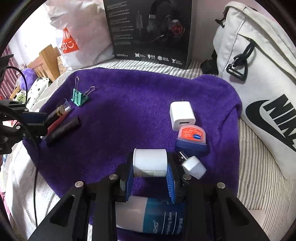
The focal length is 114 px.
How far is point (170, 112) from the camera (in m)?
0.15
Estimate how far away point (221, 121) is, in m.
0.13
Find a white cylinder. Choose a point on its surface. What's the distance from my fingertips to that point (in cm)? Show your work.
Where the fingertips would meet: pixel (151, 157), depth ~ 12.9 cm
White cylinder: pixel (150, 161), depth ~ 9.9 cm
Ahead = object depth - fingertip depth = 9.9 - 12.9 = -3.0 cm
Right of the fingertips ~ -0.1 cm
Down from the fingertips ~ -0.5 cm
Total distance = sqrt(ahead**2 + right**2 + down**2) = sqrt((-3.0)**2 + (-0.1)**2 + (-0.5)**2) = 3.0 cm
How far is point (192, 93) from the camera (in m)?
0.16
